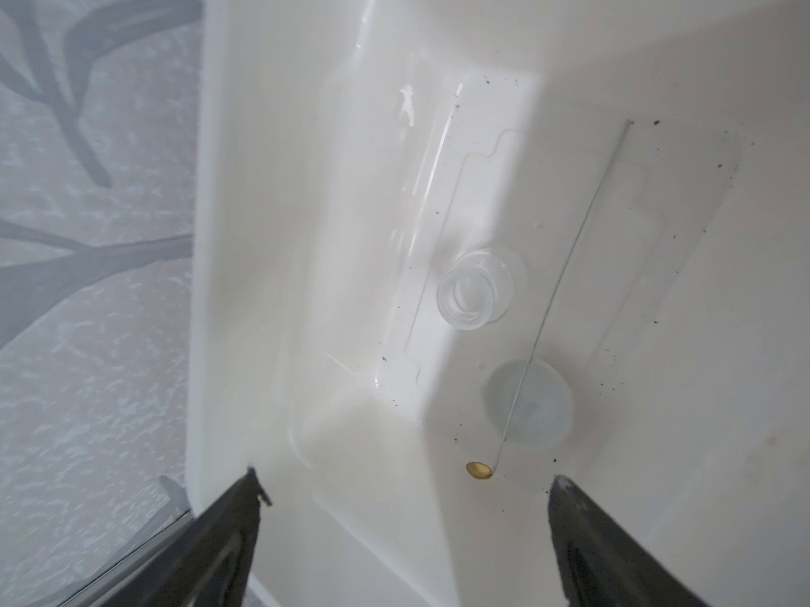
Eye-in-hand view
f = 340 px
Q1. Which way, up or down in the image, would the thin grey metal rod at x=626, y=121 have to slide to end up at the white tub at x=721, y=310?
A1. Down.

Q2. The thin grey metal rod at x=626, y=121 must be brought in line with the gripper. Does it move left or right in the image?
A2. Left.

Q3. Looking at this photo, which direction (right or left) should the gripper shift to avoid the white tub at x=721, y=310?
A3. Left.

Q4. After the gripper moves 200 millimeters in its pointing direction, are the fingertips short of the point level with the white tub at x=721, y=310?
A4. No.

